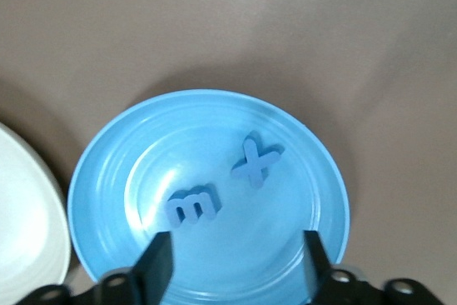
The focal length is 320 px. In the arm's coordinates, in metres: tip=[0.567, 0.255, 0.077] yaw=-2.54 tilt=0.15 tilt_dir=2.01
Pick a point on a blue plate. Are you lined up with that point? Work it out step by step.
Blue plate: at (216, 167)
Spot straight below the gripper: (245, 179)
Offset right in the picture ≈ -0.022 m
Offset up in the picture ≈ 0.008 m
Picture right, in the arm's axes = (cos(yaw), sin(yaw)) = (cos(-2.54), sin(-2.54)) = (-0.824, -0.566)
Picture up, in the arm's axes = (-sin(yaw), cos(yaw)) = (0.566, -0.824)
Move = offset right * picture right + offset up * picture up = -0.022 * (-0.824, -0.566) + 0.008 * (0.566, -0.824) = (0.023, 0.006) m
New position = tip + move = (0.567, 0.255) + (0.023, 0.006) = (0.590, 0.261) m
Length of the move = sqrt(0.023^2 + 0.006^2) = 0.024 m
Lined up (within 0.02 m)? 0.024 >= 0.02, so no
